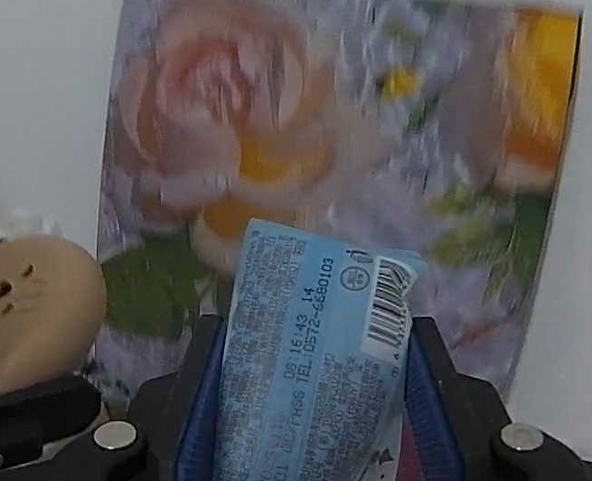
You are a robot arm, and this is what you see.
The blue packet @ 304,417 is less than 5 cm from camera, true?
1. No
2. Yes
1

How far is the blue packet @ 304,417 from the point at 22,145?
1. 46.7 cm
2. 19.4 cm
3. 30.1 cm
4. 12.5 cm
1

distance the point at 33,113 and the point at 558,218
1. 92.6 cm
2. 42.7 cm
2

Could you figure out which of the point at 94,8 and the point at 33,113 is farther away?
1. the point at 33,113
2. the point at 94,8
1

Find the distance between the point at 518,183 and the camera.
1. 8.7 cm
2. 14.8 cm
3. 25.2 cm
3

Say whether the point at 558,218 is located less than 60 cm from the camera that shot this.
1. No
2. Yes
2

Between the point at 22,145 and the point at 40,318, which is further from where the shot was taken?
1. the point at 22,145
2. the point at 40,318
1

